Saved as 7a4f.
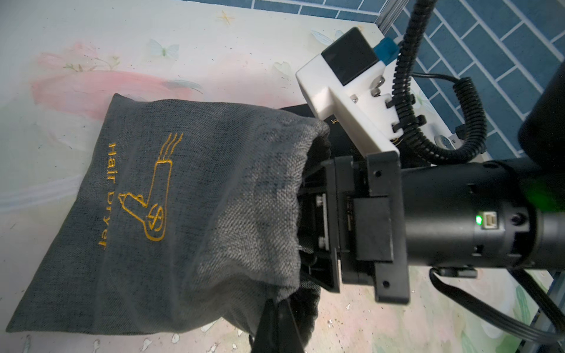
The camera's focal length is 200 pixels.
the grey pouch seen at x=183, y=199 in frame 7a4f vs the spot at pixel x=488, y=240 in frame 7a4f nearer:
the spot at pixel x=488, y=240 in frame 7a4f
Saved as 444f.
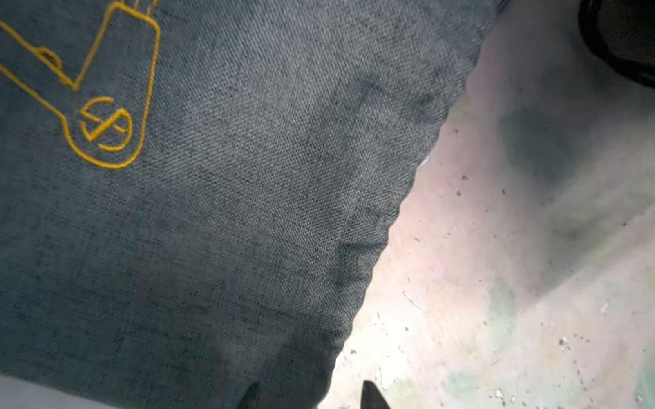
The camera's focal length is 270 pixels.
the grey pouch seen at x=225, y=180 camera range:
4.0 in
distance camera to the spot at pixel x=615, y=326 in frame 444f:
6.4 in
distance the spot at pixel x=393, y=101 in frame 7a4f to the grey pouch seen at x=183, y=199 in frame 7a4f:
6.3 in
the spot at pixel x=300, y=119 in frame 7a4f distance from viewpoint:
4.4 in
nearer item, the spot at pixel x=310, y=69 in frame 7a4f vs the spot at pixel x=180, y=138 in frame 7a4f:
the spot at pixel x=310, y=69 in frame 7a4f
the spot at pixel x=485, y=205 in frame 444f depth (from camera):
5.5 in
